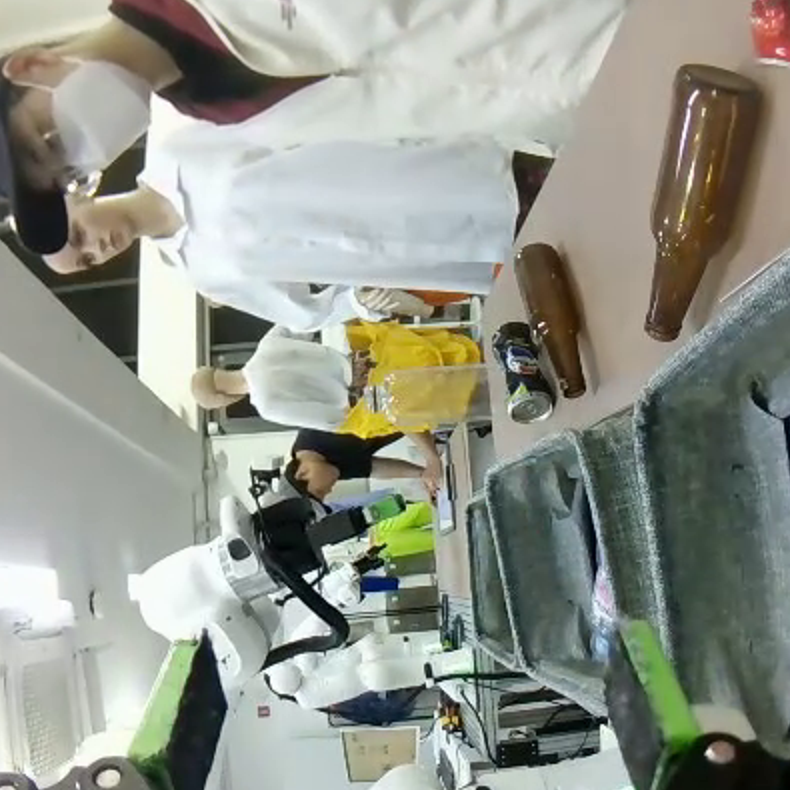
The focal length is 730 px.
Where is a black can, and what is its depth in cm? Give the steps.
Location: (527, 407)
Opposite edges: (511, 322), (534, 421)
Size in the image = √((534 - 511)² + (421 - 322)²) = 102 px
True size ≈ 13.3 cm
Depth = focal length × true size / size in the image = 730 × 13.3 / 102 = 95.2 cm
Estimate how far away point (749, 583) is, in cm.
39.9
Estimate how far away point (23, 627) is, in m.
2.684
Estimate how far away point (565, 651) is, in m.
0.742
